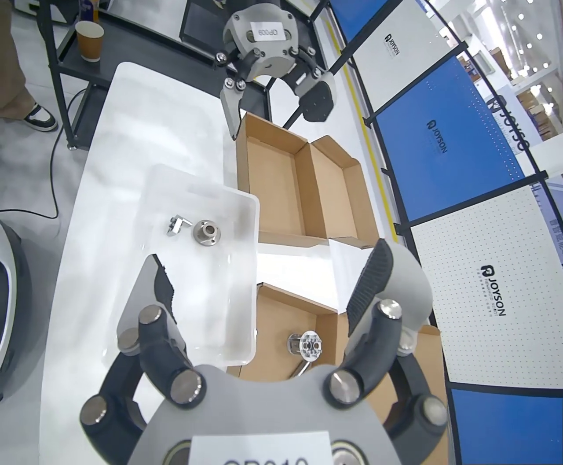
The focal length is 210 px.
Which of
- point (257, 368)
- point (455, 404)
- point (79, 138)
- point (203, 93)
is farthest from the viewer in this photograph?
point (455, 404)

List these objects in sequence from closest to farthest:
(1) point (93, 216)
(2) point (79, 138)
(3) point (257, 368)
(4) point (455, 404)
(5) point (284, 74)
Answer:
(5) point (284, 74), (1) point (93, 216), (3) point (257, 368), (2) point (79, 138), (4) point (455, 404)

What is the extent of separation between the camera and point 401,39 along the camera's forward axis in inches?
84.39

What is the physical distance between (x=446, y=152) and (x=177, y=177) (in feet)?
7.56

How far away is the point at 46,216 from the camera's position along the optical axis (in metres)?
0.73

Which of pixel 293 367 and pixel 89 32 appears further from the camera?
pixel 89 32

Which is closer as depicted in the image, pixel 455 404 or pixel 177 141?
pixel 177 141

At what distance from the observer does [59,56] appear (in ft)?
1.82

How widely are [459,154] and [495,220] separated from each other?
623 mm

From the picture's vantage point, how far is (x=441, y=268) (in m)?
1.77

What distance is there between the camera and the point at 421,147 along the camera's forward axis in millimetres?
1978

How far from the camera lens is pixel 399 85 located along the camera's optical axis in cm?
214.3

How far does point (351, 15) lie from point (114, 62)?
335.4cm

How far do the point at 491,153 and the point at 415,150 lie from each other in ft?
2.00

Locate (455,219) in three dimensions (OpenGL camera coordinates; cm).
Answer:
(150.0, 12.7, -172.7)

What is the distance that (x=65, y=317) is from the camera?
28.3 centimetres

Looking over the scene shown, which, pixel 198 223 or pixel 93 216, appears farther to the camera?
pixel 198 223

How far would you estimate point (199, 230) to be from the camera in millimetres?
416

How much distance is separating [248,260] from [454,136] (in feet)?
7.53

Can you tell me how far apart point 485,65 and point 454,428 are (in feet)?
10.28

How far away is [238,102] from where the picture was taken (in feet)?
0.72

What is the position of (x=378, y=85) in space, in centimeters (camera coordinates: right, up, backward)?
(116.9, 172.0, -234.4)

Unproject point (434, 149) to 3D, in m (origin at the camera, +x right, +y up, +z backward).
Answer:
(1.451, 0.775, -1.881)
